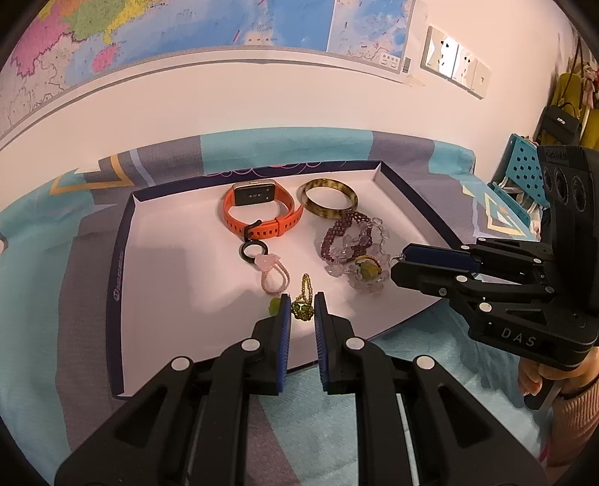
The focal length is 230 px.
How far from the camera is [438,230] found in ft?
0.698

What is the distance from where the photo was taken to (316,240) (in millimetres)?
203

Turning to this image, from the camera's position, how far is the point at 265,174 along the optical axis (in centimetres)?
22.8

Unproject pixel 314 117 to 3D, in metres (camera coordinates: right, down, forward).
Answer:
(0.019, -0.173, 0.286)

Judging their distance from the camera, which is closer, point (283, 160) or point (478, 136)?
point (283, 160)

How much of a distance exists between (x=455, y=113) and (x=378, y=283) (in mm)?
447

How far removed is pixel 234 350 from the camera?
0.242 feet

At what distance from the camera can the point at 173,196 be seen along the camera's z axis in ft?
0.653

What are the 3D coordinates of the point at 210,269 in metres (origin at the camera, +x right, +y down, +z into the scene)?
(-0.069, 0.021, 0.167)

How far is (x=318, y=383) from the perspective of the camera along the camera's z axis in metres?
0.124

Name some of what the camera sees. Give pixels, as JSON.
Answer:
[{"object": "orange smartwatch", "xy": [259, 215]}, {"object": "black ring", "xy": [254, 249]}, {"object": "green-and-gold beaded ring", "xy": [301, 308]}, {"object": "purple beaded bracelet", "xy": [341, 234]}, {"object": "tortoiseshell bangle", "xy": [327, 202]}]

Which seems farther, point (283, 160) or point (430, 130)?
point (430, 130)

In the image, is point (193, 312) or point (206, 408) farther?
point (193, 312)

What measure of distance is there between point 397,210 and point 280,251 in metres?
0.154

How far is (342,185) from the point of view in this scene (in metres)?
0.256

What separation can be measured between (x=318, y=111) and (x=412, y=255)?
0.777 feet

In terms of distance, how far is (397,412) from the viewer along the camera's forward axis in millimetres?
45

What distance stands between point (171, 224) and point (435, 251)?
0.222 meters
